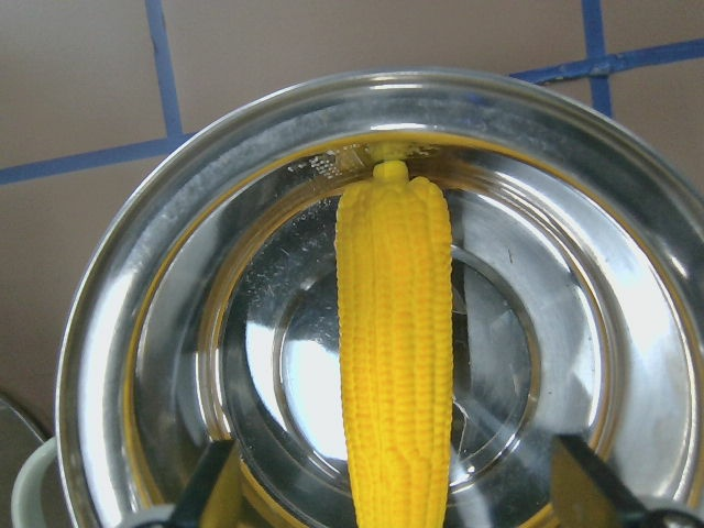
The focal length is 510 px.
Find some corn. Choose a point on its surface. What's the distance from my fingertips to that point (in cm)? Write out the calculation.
Where the fingertips would meet: pixel (392, 449), depth ≈ 16.0 cm
Corn: pixel (392, 241), depth ≈ 20.5 cm
Ahead = object depth - fingertip depth = 20.5 - 16.0 = 4.5 cm
Right of the fingertips ≈ 0.3 cm
Down from the fingertips ≈ -6.7 cm
Distance = sqrt(ahead^2 + right^2 + down^2) = sqrt(4.5^2 + 0.3^2 + (-6.7)^2) = 8.1 cm
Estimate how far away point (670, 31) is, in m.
0.265
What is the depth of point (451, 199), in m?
0.234
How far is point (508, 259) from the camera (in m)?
0.238
